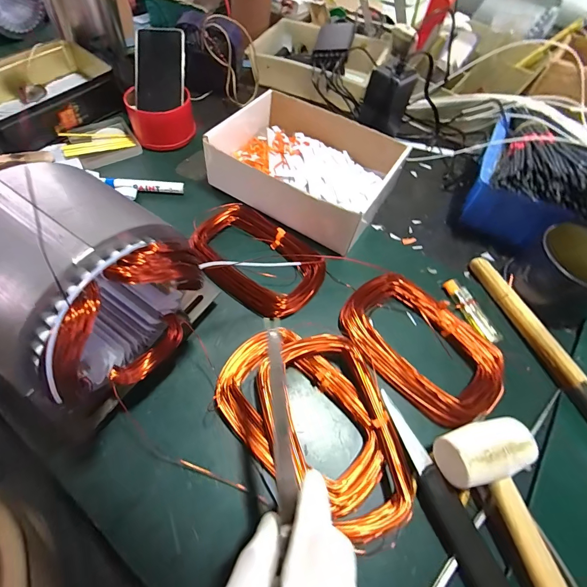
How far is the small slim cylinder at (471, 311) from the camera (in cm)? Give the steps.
Opposite edges: (448, 280), (496, 344)
Real size ≈ 9.7 cm
Size in pixels = √((496 - 448)² + (344 - 280)²) = 80 px
Focal length ≈ 340 px
Depth = focal length · real size / size in pixels = 340 · 9.7 / 80 = 41.2 cm
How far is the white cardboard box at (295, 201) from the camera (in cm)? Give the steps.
Opposite edges: (204, 133), (370, 223)
Real size ≈ 27.7 cm
Size in pixels = √((370 - 204)² + (223 - 133)²) = 189 px
Depth = focal length · real size / size in pixels = 340 · 27.7 / 189 = 49.8 cm
